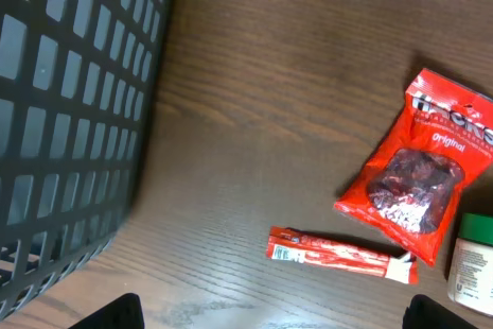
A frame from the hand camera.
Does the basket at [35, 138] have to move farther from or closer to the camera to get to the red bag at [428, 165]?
farther
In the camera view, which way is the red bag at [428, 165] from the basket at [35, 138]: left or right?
right
